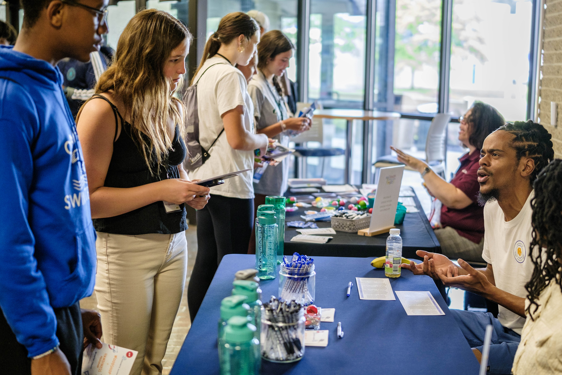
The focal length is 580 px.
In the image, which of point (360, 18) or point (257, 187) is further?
point (360, 18)

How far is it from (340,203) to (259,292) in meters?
1.93

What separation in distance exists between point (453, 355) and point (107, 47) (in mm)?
4040

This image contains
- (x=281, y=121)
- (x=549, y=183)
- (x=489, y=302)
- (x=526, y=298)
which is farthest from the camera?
(x=281, y=121)

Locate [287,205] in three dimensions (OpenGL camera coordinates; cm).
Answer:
(4, -11, -338)

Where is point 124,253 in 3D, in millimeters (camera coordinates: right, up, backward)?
(-503, -212, -1891)

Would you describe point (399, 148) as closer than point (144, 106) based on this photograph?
No

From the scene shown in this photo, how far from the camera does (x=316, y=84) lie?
765 cm

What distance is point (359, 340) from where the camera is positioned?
1.58 meters

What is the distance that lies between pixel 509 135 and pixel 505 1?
4813 millimetres

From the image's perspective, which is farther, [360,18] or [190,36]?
[360,18]

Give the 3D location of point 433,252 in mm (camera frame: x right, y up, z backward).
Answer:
(680, -290, -2541)

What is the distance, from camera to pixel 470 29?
266 inches

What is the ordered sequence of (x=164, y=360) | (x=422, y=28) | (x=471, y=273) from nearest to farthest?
(x=471, y=273), (x=164, y=360), (x=422, y=28)

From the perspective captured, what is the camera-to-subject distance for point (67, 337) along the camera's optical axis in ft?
4.41

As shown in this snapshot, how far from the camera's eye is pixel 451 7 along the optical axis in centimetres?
676

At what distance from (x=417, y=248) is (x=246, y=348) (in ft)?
5.24

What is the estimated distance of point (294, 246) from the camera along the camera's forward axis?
259cm

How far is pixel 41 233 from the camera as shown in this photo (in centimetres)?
126

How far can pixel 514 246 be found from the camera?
210cm

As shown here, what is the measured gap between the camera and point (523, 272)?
80.3 inches

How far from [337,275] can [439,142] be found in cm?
447

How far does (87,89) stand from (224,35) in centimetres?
260
